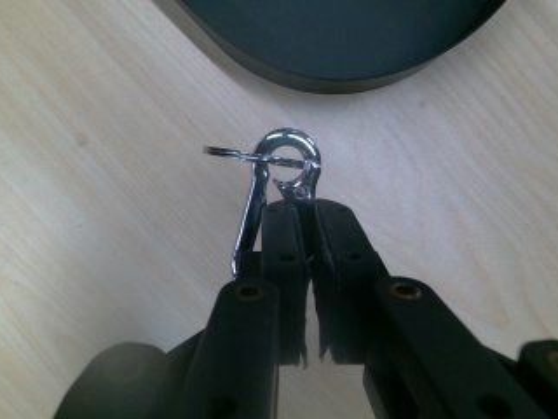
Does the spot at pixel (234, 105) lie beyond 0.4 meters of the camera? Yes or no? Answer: No.
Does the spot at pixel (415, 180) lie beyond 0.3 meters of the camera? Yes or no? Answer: No.
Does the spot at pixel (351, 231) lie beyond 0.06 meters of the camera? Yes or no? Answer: Yes.
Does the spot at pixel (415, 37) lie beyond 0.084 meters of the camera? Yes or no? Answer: Yes.
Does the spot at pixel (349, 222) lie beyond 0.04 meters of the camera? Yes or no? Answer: Yes.
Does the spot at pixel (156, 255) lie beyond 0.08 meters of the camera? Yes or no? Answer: Yes.
